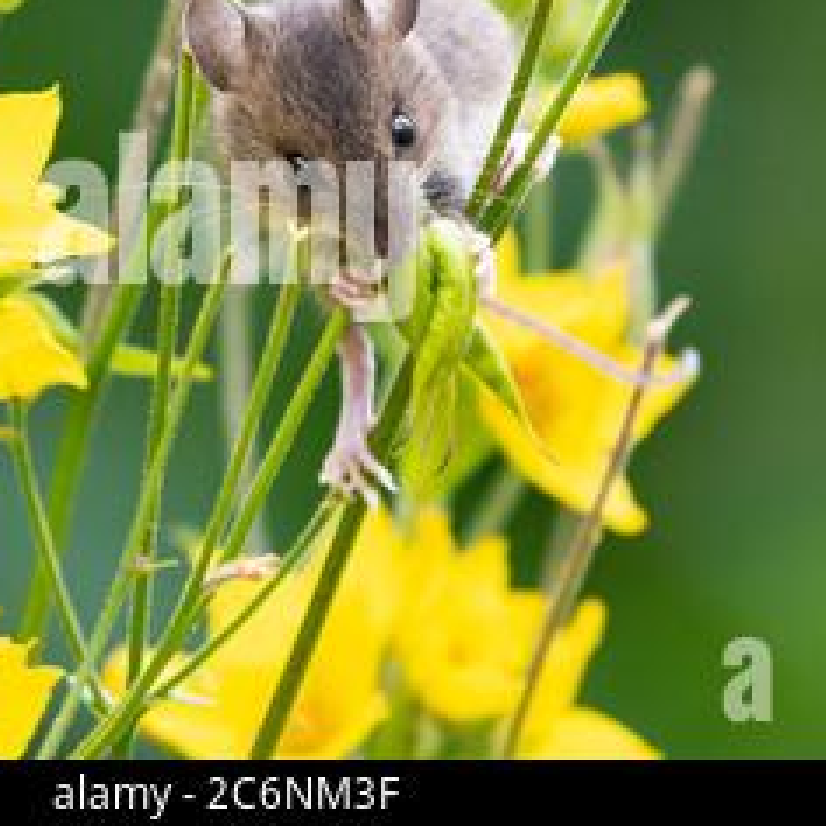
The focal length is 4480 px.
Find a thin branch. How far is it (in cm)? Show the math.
Location: (589, 530)
Opposite edges: (505, 754), (677, 299)
Apparent span = √((677 - 505)² + (754 - 299)²) = 486 px
Actual span ≈ 5.2 cm
Depth = focal length · actual span / apparent span = 4480 · 5.2 / 486 = 47.9 cm
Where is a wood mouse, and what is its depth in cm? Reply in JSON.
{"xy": [365, 113], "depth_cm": 57.1}
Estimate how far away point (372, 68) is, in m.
0.571
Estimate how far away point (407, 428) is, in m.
0.445
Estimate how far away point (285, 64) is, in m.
0.575
